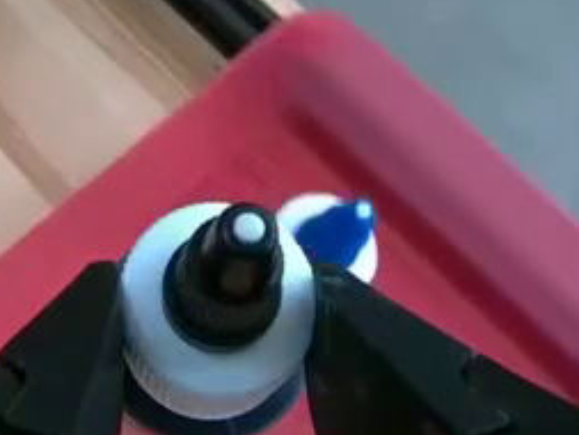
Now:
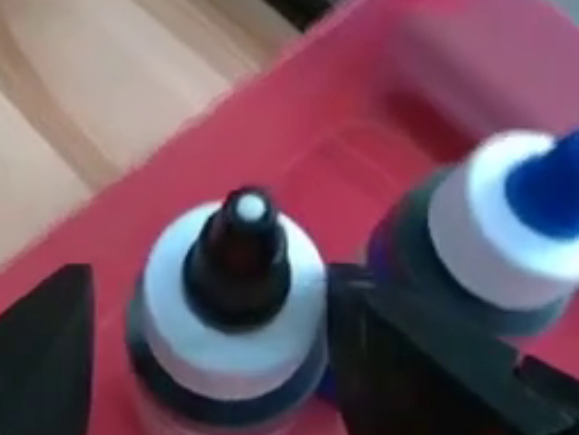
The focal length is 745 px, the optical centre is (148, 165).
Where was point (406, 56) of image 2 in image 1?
[299, 85]
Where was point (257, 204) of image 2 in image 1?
moved
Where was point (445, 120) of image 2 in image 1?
[332, 136]
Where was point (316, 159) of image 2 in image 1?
[229, 167]
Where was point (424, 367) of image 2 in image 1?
on the gripper
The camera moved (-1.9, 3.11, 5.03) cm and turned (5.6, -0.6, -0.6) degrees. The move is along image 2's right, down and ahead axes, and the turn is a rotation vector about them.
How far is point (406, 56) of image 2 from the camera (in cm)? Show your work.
Match in image 1: (299, 85)
Lens distortion: small
Corrected for the turn = (299, 85) rotated by (-5.6, 0.6, 0.6) degrees = (307, 160)
Shift in y = 160 - 56 = 104 px
Pixels from centre = 160 - 165 = -5 px
Depth = (focal length · move down - pixels from centre · move ahead) / shift = (745 · 3.11 - (-5) · 5.03) / 104 = (2316.95 - (-25.15)) / 104 = 2342.1 / 104 = 22.5 cm
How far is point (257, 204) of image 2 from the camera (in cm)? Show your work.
Match in image 1: it moved, so can't triangulate
Estimated depth ≈ 9.6 cm
